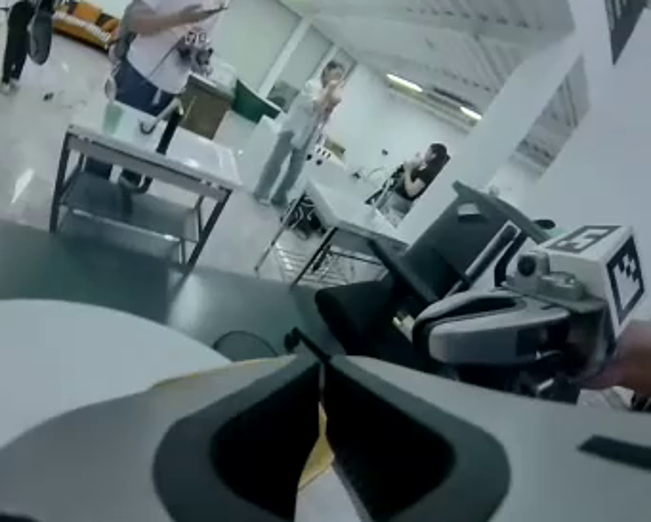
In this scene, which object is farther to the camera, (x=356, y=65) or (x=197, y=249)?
(x=356, y=65)

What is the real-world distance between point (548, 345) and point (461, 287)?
1.086 m

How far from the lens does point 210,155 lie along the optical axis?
3.822ft

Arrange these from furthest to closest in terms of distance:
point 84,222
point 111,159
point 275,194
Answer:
point 275,194
point 84,222
point 111,159

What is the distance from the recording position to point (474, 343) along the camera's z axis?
0.564ft

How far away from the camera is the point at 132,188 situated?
1152mm

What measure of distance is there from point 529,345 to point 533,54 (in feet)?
7.210

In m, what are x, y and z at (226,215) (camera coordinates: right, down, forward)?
(-0.837, -0.376, 2.332)

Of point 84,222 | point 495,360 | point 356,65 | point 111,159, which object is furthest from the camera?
point 356,65

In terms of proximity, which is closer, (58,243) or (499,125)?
(58,243)

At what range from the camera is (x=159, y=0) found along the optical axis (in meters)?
0.845

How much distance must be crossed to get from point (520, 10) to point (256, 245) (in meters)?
2.959

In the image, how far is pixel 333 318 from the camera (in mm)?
927

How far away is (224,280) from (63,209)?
899 mm

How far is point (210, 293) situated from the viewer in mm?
1260

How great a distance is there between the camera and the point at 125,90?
1.056 m

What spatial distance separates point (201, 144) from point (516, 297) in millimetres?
1343

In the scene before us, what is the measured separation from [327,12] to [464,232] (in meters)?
5.056

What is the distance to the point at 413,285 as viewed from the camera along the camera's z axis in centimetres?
68.6

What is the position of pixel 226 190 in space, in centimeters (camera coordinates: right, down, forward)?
(-40.1, -28.0, 110.1)

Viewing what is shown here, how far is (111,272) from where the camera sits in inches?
39.13

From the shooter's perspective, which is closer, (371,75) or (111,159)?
(111,159)

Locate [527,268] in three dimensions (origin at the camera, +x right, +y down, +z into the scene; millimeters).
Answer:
(174, 11, 224)
